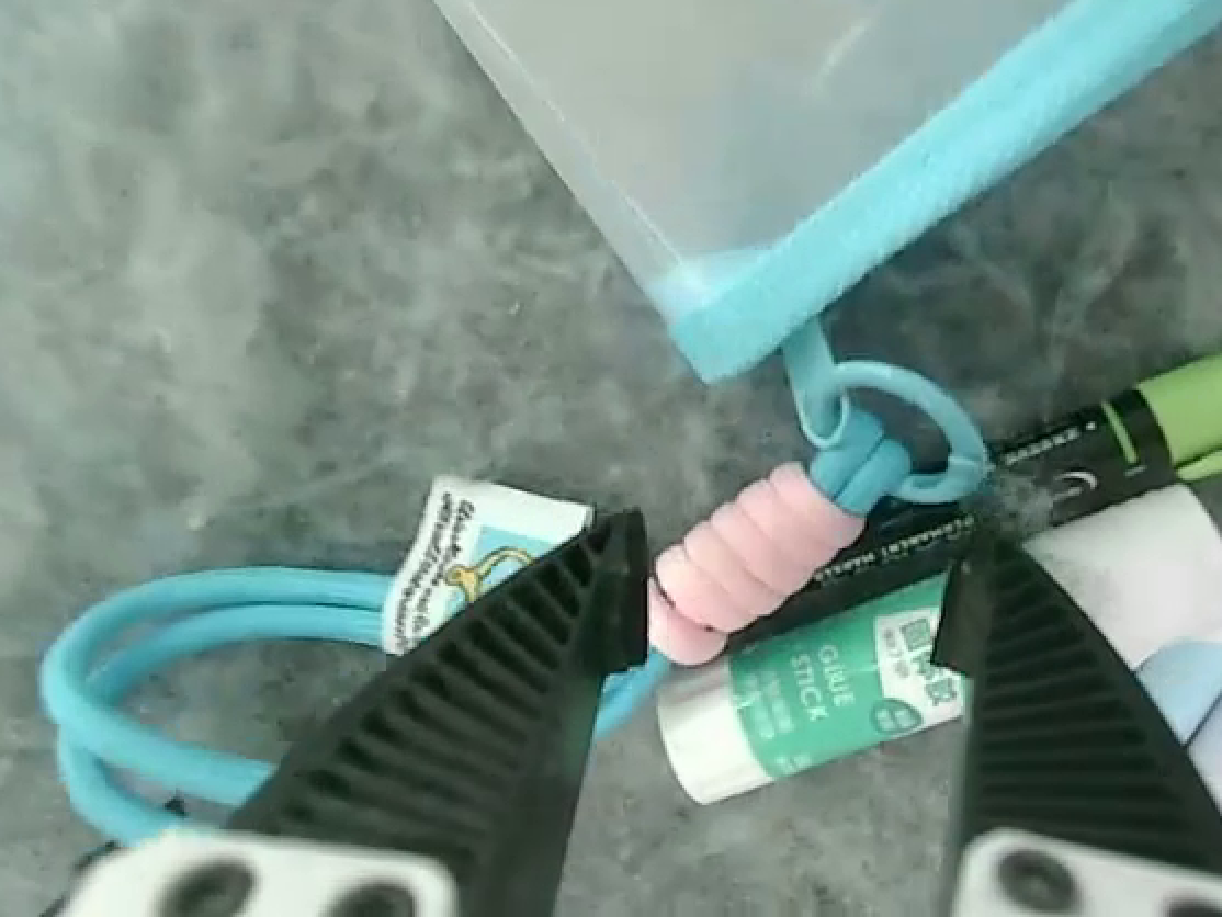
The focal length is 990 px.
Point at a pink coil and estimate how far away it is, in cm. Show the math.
Pixel: (742, 560)
Edge pixels: (706, 520), (777, 606)
Size in the image = sqrt((777 - 706)^2 + (606 - 520)^2) = 112 px
True size: about 1.7 cm
Depth = focal length * true size / size in the image = 990 * 1.7 / 112 = 15.0 cm
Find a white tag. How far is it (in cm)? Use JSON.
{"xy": [479, 527], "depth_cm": 16.6}
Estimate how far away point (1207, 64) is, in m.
0.137
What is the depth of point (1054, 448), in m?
0.146
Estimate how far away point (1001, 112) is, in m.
0.131
